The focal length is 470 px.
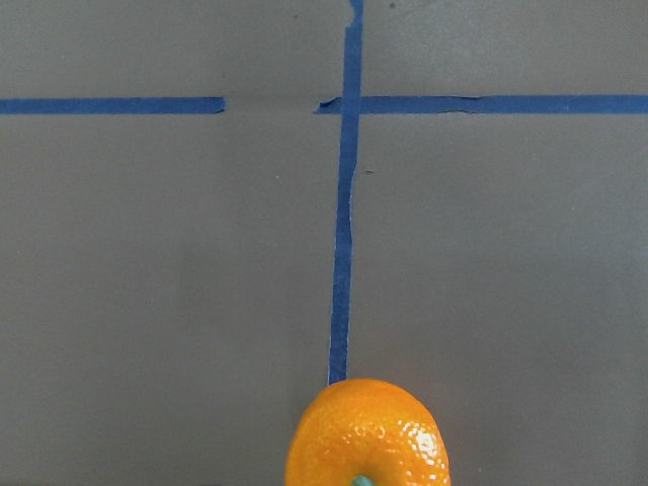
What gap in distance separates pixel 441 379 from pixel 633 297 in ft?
0.343

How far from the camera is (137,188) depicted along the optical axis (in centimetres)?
27.4

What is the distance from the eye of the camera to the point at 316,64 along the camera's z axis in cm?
26.6

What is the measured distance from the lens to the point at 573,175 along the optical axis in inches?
9.60

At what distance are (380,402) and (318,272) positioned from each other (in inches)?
3.12

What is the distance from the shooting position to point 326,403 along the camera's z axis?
0.687 ft

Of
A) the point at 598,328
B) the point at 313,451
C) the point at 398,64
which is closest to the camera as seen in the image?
the point at 313,451

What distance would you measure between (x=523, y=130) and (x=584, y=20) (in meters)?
0.068

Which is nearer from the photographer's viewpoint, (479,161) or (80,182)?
(479,161)

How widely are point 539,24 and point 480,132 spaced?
67 millimetres

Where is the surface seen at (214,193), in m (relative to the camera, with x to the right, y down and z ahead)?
(-0.064, -0.027, 0.268)

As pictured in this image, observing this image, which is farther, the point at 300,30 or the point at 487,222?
the point at 300,30

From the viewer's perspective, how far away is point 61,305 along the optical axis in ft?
0.901

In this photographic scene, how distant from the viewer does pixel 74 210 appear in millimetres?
278

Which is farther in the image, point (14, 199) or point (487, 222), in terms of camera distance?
point (14, 199)

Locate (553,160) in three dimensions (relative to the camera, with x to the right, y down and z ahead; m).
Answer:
(0.120, -0.043, 0.246)

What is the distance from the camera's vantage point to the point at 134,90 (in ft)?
0.917

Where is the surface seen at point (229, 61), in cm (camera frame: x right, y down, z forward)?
(-5.6, -10.5, 27.3)

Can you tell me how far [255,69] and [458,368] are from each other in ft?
0.656

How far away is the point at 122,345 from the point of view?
268 mm

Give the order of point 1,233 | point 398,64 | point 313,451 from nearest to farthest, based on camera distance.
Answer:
point 313,451
point 398,64
point 1,233

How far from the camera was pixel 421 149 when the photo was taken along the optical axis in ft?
0.836

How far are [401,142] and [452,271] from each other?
0.247 feet
